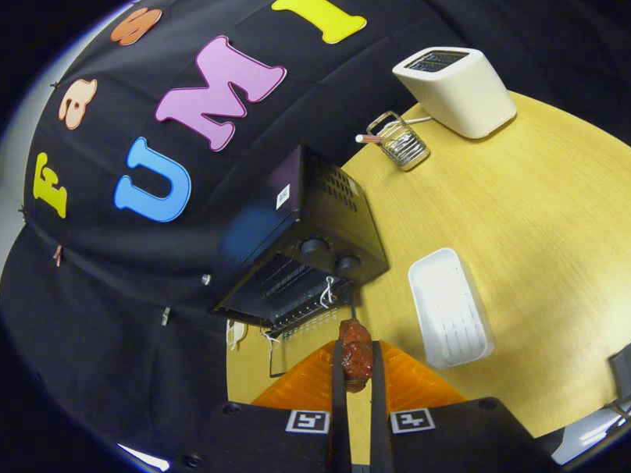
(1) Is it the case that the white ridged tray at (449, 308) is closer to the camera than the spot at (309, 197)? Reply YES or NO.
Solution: YES.
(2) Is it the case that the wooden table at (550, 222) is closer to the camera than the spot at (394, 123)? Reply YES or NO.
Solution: YES.
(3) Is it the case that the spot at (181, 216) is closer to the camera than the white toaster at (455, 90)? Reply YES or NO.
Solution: NO.
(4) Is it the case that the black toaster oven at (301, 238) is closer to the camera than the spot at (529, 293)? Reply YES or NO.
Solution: NO.
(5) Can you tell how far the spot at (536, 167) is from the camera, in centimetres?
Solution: 24.9cm.
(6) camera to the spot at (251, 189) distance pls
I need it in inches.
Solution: 33.5in.
